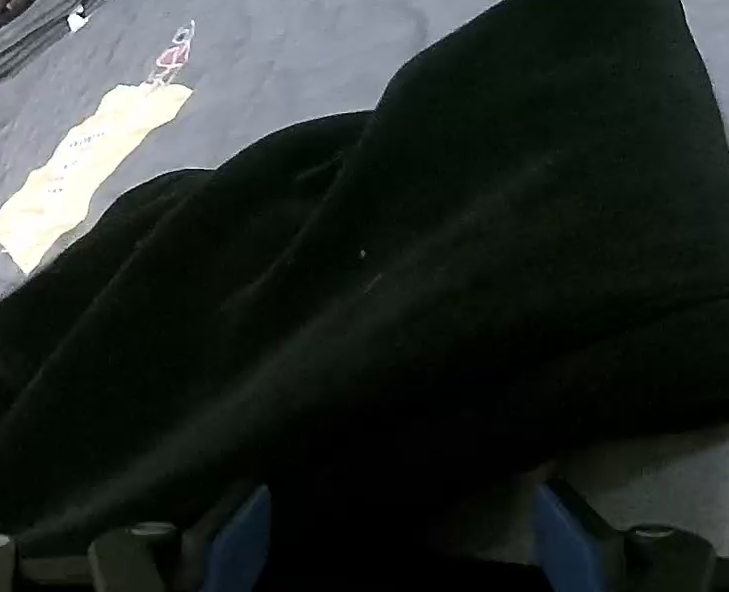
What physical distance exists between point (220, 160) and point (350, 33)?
108 millimetres

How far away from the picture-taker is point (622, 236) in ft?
0.56

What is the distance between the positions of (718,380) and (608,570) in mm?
90

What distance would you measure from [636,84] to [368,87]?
0.20 meters

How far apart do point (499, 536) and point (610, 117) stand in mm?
116

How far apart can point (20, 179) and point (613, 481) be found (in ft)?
2.15

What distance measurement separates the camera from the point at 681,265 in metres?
0.16

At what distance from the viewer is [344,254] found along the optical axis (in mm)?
219

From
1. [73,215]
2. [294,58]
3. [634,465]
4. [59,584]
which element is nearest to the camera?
[59,584]

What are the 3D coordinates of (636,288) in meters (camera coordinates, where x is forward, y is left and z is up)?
(0.162, -0.062, 0.002)

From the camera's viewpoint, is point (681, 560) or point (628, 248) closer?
point (681, 560)

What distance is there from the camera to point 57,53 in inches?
35.17

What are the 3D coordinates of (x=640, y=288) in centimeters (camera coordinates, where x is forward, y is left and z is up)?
(16.2, -6.3, 0.2)

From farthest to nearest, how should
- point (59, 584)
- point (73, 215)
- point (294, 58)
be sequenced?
point (73, 215), point (294, 58), point (59, 584)

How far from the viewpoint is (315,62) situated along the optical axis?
431 millimetres

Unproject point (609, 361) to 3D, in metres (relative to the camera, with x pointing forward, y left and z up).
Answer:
(0.161, -0.055, -0.015)

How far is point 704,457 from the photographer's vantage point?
0.549ft

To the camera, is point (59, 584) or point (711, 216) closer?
point (59, 584)

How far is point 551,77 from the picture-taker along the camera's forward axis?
211 mm

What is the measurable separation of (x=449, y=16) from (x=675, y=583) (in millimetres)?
347

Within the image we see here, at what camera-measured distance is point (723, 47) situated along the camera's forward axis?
25.0 cm

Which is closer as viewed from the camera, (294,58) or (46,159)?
(294,58)

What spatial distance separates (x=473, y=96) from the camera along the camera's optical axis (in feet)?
0.72
